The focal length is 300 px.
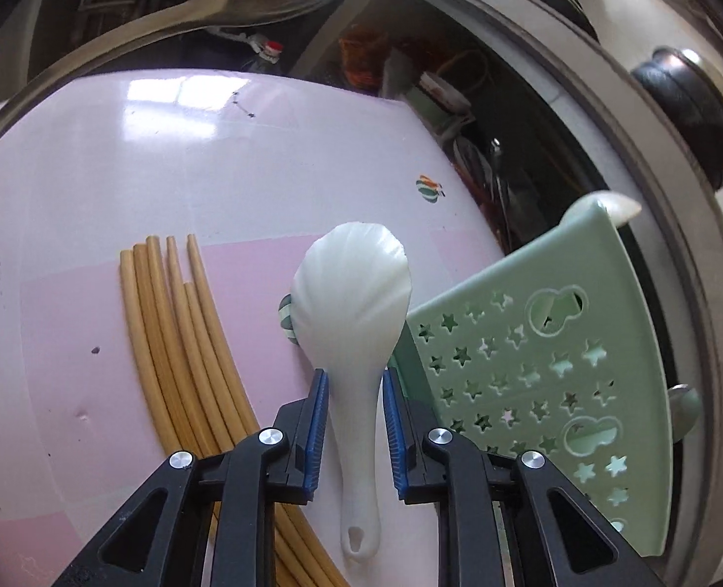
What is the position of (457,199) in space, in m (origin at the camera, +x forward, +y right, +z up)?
(0.353, 0.120, 0.118)

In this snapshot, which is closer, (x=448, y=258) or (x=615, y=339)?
(x=615, y=339)

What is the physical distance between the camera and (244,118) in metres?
0.18

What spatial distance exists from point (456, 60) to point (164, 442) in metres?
1.05

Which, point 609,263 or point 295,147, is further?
point 295,147

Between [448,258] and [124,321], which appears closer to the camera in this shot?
[124,321]

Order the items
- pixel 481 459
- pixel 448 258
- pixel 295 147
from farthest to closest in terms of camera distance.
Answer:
pixel 448 258
pixel 295 147
pixel 481 459

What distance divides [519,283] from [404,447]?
0.07 meters

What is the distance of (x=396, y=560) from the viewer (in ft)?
0.40

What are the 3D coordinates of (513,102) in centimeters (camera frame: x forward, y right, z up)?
(71.0, 46.8, 59.5)

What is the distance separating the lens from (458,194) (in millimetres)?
362

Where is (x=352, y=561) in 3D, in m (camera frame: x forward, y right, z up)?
(0.108, -0.004, -0.134)

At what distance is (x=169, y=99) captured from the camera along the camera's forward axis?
14.8 cm

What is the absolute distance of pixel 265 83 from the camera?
215mm

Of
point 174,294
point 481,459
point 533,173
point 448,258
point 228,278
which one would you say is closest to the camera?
point 481,459

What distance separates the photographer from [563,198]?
0.60 m

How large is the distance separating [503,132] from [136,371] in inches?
38.74

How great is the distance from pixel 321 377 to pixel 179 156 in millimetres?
149

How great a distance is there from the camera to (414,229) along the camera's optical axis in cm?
25.8

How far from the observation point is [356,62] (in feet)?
2.06

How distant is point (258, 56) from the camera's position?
0.57 m

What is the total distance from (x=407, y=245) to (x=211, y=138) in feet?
0.55

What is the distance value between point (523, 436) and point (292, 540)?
0.354ft
